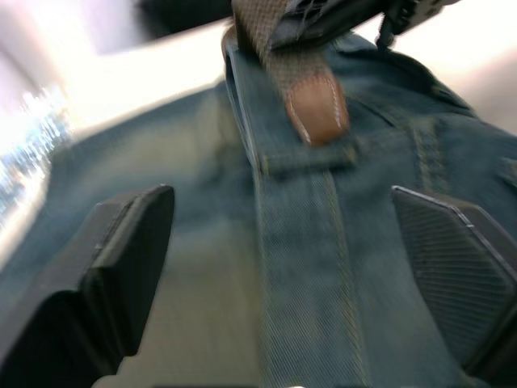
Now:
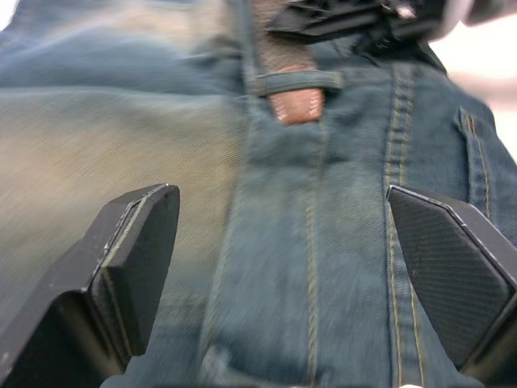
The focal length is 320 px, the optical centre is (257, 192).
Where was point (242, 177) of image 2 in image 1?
[268, 304]
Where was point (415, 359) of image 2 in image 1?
out of view
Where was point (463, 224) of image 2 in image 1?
on the gripper
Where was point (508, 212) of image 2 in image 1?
out of view
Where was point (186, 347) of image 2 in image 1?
out of view
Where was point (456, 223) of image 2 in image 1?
on the gripper
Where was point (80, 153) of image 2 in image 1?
hidden
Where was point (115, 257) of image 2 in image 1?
on the gripper
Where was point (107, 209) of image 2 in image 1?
on the gripper
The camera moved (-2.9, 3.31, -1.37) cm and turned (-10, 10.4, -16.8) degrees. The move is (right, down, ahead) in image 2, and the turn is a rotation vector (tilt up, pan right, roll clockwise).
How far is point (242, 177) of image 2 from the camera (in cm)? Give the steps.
Same point in image 1: (268, 304)
Lens distortion: small
Corrected for the turn = (268, 304) rotated by (10, -10.4, 16.8) degrees = (187, 236)
Shift in y = 236 − 177 = 59 px
Pixels from centre = 236 − 192 = 44 px
Depth = (focal length × move down − pixels from centre × move ahead) / shift = (320 × 3.31 − 44 × (-1.37)) / 59 = (1059.2 − (-60.28)) / 59 = 1119.48 / 59 = 19.0 cm
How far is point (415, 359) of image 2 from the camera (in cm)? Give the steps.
Same point in image 1: out of view, so can't triangulate
Estimated depth ≈ 13.3 cm
